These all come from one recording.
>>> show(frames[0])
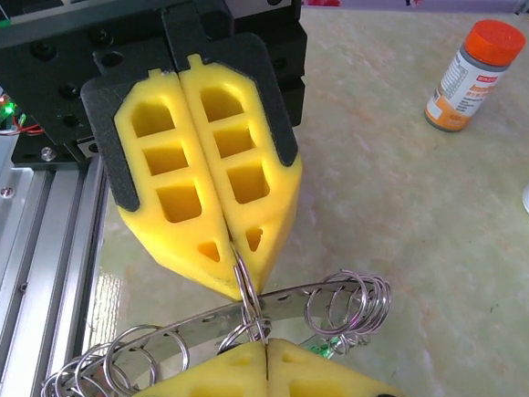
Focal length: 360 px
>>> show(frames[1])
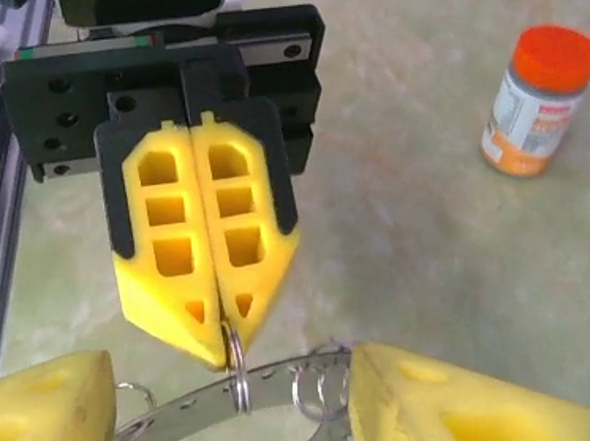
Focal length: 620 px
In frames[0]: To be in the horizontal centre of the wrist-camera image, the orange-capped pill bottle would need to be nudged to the left.
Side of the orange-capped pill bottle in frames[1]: right.
